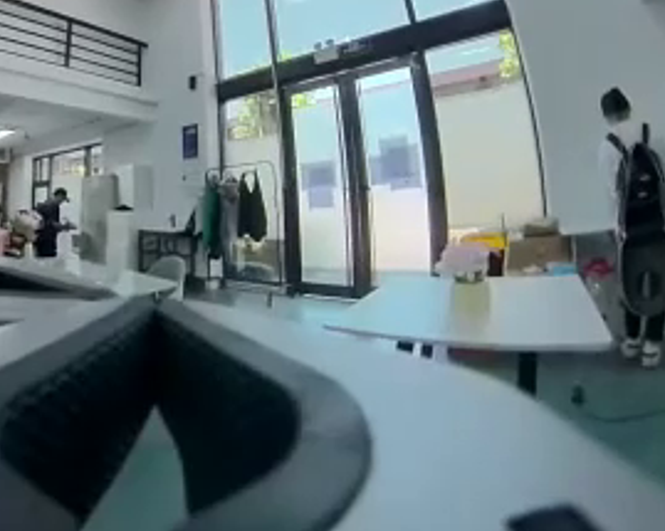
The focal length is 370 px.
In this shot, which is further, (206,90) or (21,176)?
(21,176)

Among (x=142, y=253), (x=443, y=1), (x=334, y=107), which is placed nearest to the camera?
(x=443, y=1)

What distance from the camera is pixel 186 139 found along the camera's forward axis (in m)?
4.427

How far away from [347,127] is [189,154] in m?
2.046

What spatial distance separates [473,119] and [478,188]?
2.107ft

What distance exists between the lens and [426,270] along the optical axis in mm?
4015

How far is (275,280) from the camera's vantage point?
183.35 inches

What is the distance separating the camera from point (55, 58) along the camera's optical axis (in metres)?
3.173

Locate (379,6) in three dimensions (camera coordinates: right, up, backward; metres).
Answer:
(0.715, 2.626, -3.546)

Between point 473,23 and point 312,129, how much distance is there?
201.0 centimetres

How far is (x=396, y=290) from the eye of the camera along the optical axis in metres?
1.509

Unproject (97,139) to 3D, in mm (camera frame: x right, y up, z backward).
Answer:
(-3652, 1850, -4917)

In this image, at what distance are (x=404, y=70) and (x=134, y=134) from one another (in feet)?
12.518

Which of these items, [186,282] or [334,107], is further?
[186,282]

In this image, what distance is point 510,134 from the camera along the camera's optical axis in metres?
3.546

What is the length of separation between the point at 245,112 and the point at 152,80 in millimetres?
1627

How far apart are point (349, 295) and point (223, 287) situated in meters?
1.595

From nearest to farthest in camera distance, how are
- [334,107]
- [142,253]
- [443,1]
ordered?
[443,1] → [334,107] → [142,253]

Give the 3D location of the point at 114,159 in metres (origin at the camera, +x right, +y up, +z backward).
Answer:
(-3.253, 1.488, -4.920)

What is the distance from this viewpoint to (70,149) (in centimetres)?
496.8

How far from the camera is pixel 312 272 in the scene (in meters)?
4.502

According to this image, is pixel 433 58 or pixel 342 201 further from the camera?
pixel 342 201

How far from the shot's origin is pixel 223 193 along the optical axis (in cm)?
420.3
